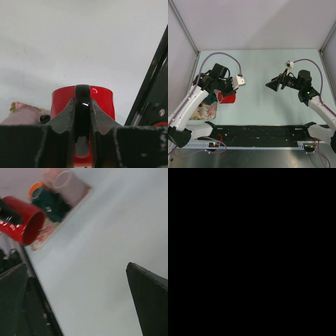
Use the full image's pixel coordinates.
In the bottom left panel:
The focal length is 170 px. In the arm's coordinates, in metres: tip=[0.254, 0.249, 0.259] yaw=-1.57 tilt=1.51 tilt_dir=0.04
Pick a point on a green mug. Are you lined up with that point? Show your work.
Green mug: at (51, 205)
Where the gripper would land, going straight down: (150, 318)
Offset right in the picture: about -0.203 m
Offset up in the picture: about 0.349 m
Picture right, in the arm's axes = (cos(yaw), sin(yaw)) = (cos(-1.57), sin(-1.57)) = (0.001, -1.000)
Picture up, in the arm's axes = (-sin(yaw), cos(yaw)) = (1.000, 0.001)
Move = offset right * picture right + offset up * picture up = -0.203 * (0.001, -1.000) + 0.349 * (1.000, 0.001) = (0.349, 0.203) m
Goal = tip + move = (0.254, 0.249) + (0.349, 0.203) = (0.603, 0.452) m
Length of the move = sqrt(0.349^2 + 0.203^2) = 0.404 m
Lined up (within 0.02 m)? 0.404 >= 0.02, so no
